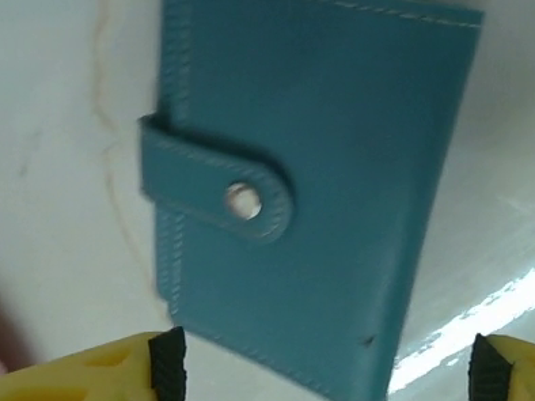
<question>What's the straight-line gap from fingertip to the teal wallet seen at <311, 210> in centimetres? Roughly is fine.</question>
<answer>4cm</answer>
